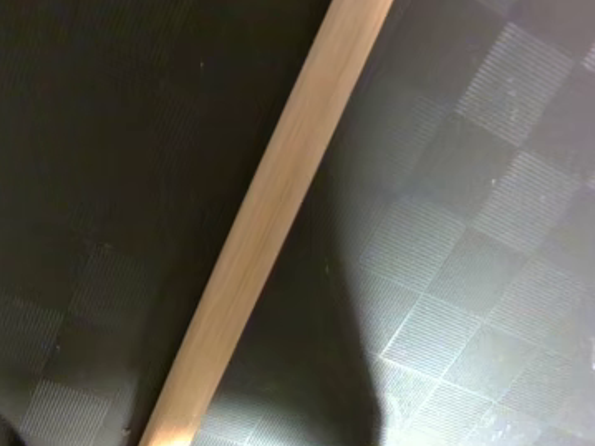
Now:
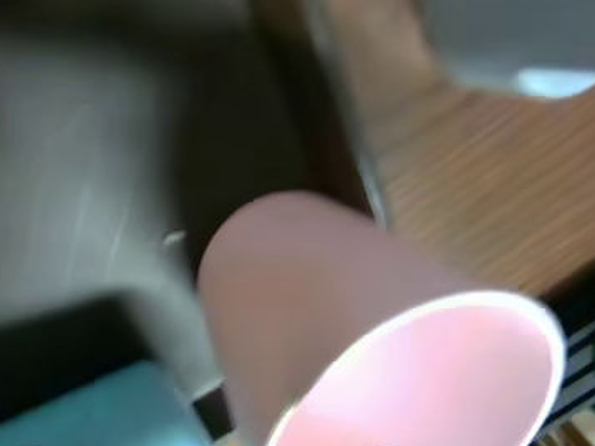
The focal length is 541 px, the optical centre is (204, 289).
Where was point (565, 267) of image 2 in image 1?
out of view
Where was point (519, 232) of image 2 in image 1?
out of view
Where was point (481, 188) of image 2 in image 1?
out of view
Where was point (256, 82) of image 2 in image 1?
out of view
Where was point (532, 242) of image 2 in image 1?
out of view
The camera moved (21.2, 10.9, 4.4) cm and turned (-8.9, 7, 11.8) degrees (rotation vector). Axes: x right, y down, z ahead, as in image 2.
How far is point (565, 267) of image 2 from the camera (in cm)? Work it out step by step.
In image 1: out of view, so can't triangulate
Depth by eye ≈ 23.1 cm
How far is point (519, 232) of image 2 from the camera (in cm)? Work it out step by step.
In image 1: out of view, so can't triangulate
Depth by eye ≈ 21.3 cm
